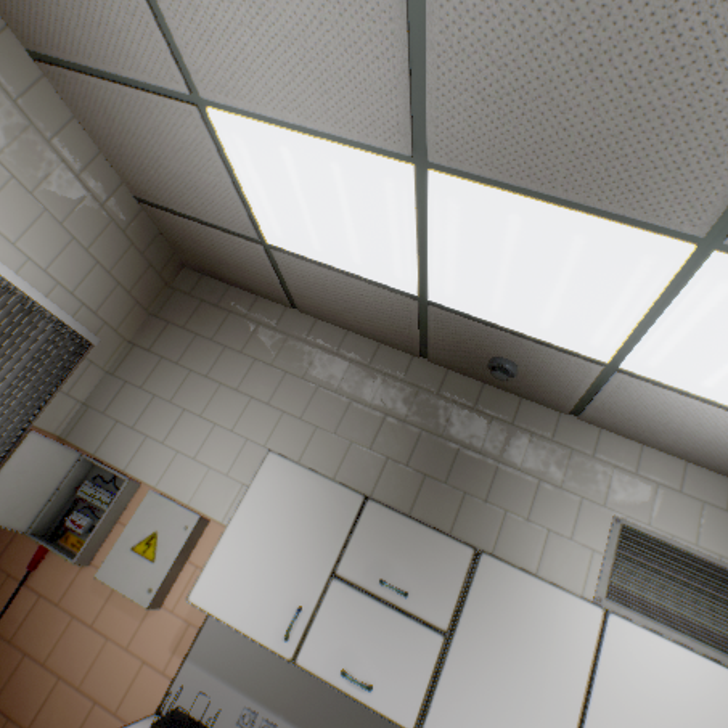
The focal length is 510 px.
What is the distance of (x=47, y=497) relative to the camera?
3222 mm

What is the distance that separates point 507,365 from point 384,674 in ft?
5.26

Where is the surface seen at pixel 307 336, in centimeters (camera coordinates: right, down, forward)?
(-39, -21, 364)

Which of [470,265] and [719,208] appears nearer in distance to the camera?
[719,208]

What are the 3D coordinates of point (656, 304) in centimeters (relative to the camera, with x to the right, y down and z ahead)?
(114, -24, 194)

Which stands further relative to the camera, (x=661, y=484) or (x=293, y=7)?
(x=661, y=484)

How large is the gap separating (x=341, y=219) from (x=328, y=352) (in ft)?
4.37

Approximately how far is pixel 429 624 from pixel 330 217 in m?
1.95

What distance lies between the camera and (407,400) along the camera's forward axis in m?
3.37

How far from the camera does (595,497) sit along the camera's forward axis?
9.90ft

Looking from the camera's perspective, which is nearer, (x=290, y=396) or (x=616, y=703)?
(x=616, y=703)

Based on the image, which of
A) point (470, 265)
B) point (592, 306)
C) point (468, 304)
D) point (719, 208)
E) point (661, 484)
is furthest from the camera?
point (661, 484)

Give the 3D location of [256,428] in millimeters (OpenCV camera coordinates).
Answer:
(-686, 391, 3420)

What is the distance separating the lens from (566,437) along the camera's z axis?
316 centimetres

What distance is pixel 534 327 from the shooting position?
2465 millimetres

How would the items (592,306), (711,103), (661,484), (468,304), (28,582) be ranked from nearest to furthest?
(711,103)
(592,306)
(468,304)
(661,484)
(28,582)

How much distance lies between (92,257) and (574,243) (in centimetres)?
280

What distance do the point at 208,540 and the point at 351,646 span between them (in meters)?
1.12

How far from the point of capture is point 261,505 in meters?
2.80

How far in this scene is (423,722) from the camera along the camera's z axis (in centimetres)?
236

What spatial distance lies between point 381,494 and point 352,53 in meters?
2.39

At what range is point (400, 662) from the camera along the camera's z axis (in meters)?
2.45

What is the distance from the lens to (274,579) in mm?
2652
